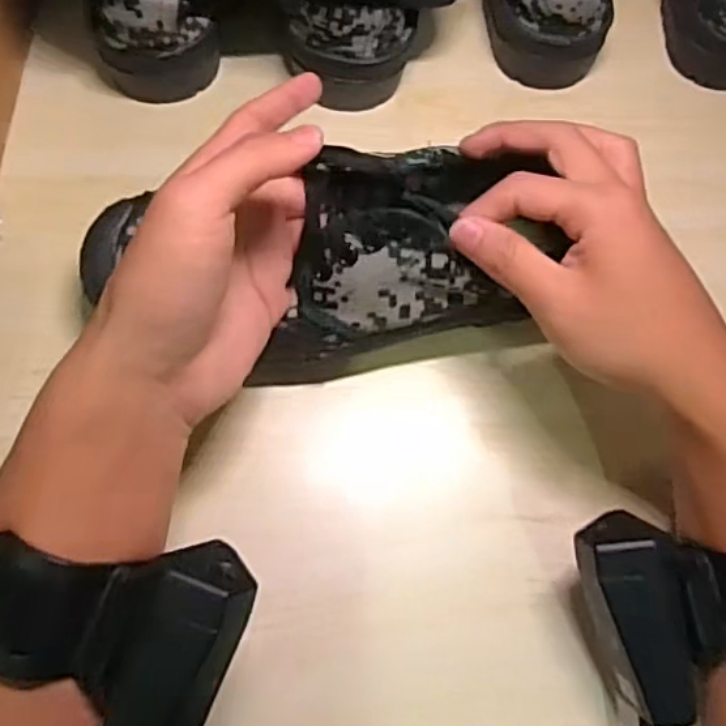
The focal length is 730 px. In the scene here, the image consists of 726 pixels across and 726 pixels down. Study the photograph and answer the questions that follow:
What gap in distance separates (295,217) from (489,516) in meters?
0.17

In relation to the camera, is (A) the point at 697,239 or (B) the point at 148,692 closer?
(B) the point at 148,692

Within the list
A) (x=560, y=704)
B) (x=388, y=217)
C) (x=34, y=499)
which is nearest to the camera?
(x=34, y=499)

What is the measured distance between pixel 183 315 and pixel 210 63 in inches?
9.11

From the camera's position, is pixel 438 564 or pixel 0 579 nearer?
pixel 0 579

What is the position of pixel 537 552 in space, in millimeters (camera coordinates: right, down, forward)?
(80, 82, 359)

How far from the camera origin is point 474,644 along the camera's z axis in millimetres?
353

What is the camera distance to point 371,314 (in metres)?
0.34

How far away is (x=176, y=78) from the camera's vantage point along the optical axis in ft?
1.32

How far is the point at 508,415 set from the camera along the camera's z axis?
0.38m

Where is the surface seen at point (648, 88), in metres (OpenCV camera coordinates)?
(0.185, -0.178, 0.442)

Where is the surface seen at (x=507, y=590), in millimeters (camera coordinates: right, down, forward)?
(65, 97, 357)

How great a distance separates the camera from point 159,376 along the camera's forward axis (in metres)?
0.27

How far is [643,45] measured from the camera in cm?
45.6

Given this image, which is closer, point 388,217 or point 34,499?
point 34,499

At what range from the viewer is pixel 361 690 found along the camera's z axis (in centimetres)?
34.2

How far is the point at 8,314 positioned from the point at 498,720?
1.005ft

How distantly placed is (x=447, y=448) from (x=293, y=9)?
244mm

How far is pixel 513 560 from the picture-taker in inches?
14.16

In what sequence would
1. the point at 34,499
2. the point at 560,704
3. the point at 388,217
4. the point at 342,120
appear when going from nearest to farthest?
the point at 34,499
the point at 388,217
the point at 560,704
the point at 342,120

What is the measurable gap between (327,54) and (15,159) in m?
0.19

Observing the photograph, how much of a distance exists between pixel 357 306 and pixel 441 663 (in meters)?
0.16

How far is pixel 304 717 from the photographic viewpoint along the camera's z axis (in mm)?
336
